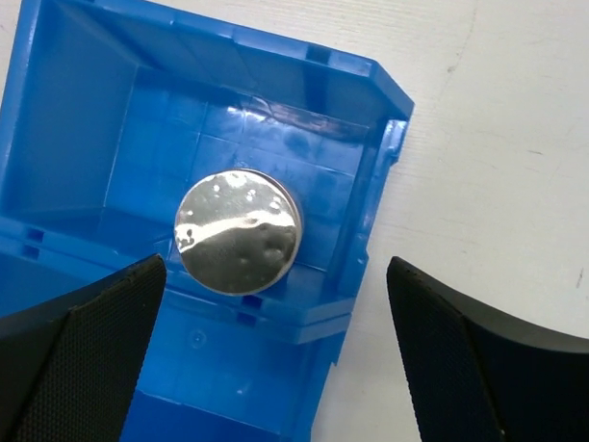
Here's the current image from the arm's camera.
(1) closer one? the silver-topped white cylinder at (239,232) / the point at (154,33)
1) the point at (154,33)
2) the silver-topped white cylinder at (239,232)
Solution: 2) the silver-topped white cylinder at (239,232)
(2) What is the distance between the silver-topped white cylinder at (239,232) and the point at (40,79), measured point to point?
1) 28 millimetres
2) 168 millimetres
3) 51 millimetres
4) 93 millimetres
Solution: 2) 168 millimetres
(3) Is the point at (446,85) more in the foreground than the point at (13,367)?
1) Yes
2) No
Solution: 2) No
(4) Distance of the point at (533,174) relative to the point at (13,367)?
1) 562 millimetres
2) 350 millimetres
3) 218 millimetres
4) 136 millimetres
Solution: 2) 350 millimetres
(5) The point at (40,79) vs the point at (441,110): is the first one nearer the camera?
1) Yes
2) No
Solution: 1) Yes
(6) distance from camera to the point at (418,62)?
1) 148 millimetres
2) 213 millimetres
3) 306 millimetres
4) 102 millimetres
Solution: 3) 306 millimetres
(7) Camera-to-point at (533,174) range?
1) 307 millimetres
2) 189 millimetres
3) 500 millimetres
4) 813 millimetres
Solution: 1) 307 millimetres
